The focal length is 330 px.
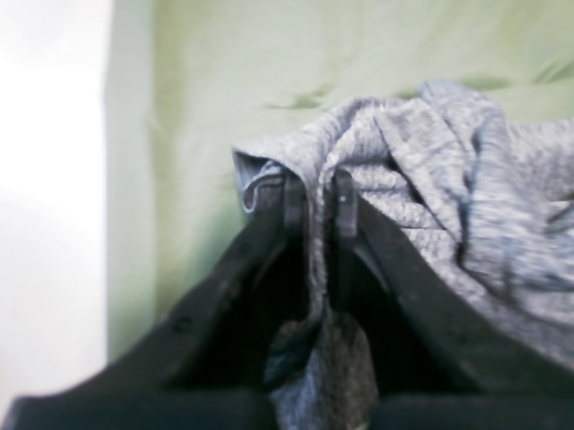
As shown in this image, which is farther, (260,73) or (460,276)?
(260,73)

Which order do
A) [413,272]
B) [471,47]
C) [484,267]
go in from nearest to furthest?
1. [413,272]
2. [484,267]
3. [471,47]

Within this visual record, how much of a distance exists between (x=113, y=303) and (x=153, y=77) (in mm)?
139

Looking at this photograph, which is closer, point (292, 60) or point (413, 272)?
point (413, 272)

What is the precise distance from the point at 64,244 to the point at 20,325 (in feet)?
0.176

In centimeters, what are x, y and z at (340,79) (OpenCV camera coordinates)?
(3.2, -8.1, 19.1)

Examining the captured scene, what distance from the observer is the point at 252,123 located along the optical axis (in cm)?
19.9

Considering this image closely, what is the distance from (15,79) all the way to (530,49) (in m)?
0.327

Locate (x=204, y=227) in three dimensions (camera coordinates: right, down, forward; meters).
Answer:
(-0.047, 0.007, 0.196)

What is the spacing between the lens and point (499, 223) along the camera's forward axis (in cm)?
12.7

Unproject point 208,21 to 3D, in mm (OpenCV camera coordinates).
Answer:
(-49, -122, 213)

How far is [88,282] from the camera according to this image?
0.204 metres

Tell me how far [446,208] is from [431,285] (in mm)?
81

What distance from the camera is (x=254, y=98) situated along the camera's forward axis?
7.90 inches

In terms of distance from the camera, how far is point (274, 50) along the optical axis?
0.202 m

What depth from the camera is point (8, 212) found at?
222 millimetres

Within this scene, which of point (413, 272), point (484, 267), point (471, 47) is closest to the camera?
point (413, 272)

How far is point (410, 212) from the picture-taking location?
13.6 centimetres

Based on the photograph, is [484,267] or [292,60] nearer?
[484,267]

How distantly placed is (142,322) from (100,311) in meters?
0.029

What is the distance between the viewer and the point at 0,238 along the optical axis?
0.722ft

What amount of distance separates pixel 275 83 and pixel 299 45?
28mm

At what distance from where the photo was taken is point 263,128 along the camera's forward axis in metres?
0.197
